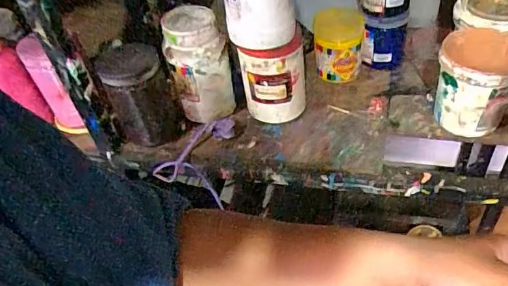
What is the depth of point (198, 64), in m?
0.702
